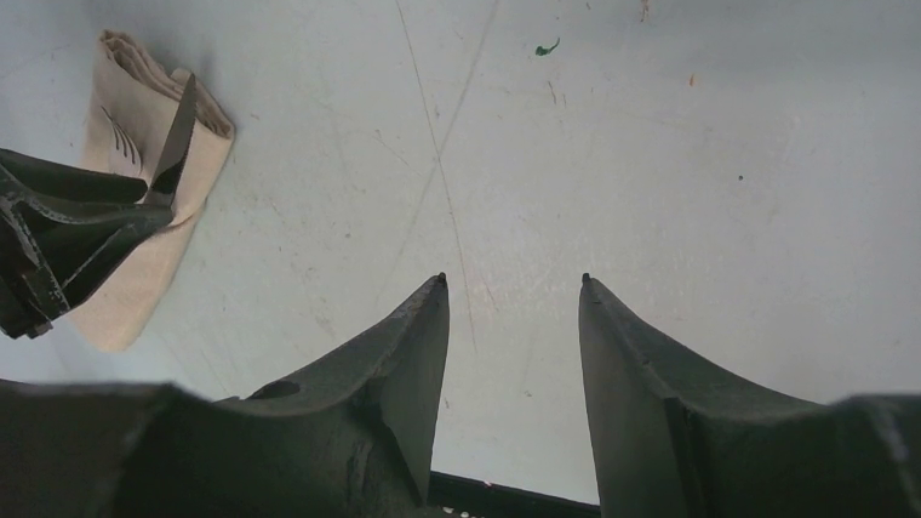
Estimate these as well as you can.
Query: Teleop check — nudging the hand 7 centimetres forward, would it still be short of the fork? Return a boolean.
Result: true
Query: What lateral offset separates the fork from the gripper's fingertips (cm)? Digits only. Count right as positive.
Result: -26.0
